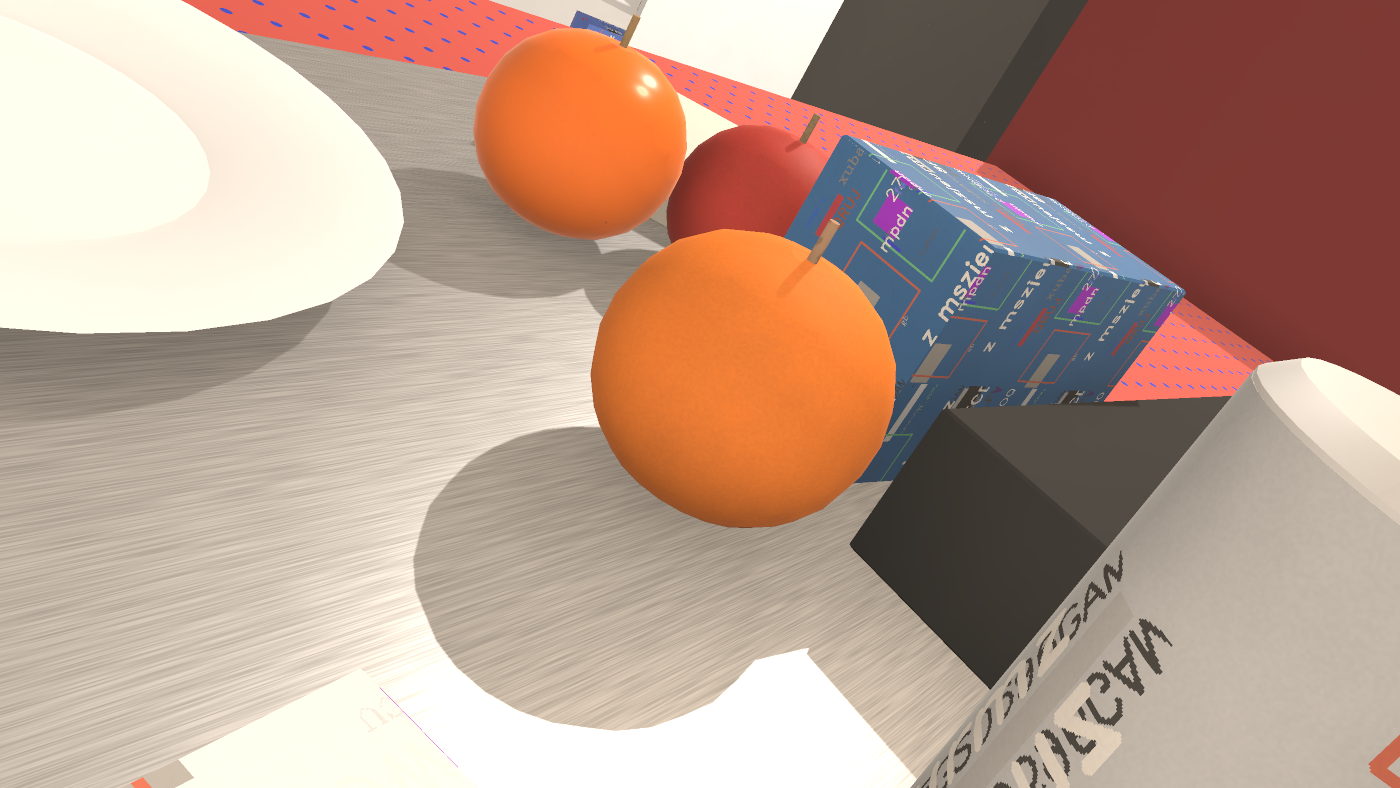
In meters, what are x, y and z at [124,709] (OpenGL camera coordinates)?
(-0.079, -0.043, -0.154)

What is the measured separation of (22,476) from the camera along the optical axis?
0.180 meters

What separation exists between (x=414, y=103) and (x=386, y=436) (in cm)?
21.6

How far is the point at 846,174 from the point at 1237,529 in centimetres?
19.1

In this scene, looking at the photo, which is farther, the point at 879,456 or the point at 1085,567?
the point at 879,456

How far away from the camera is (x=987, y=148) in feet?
9.519

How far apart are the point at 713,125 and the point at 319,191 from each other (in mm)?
253

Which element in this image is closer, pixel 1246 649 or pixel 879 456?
pixel 1246 649

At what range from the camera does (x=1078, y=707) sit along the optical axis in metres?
0.159

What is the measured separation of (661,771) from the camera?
193 millimetres

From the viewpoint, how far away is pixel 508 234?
1.161ft

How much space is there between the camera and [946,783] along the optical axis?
0.181 metres

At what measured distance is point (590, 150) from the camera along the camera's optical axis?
0.334 m

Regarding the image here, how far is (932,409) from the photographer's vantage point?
321 mm

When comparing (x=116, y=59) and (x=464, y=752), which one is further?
(x=116, y=59)

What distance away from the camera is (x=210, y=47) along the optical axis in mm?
331

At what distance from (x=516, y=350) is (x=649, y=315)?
67 millimetres

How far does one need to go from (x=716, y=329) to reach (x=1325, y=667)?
0.128 meters

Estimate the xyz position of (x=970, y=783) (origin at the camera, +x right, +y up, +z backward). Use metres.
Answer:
(0.042, -0.060, -0.175)

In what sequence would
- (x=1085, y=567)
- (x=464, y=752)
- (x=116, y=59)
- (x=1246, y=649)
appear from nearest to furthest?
(x=1246, y=649)
(x=464, y=752)
(x=1085, y=567)
(x=116, y=59)

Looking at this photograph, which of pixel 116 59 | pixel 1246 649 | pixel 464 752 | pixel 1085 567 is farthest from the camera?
pixel 116 59

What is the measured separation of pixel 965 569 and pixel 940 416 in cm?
3.7

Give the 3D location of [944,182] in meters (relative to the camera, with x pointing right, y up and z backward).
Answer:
(0.071, 0.062, -0.329)
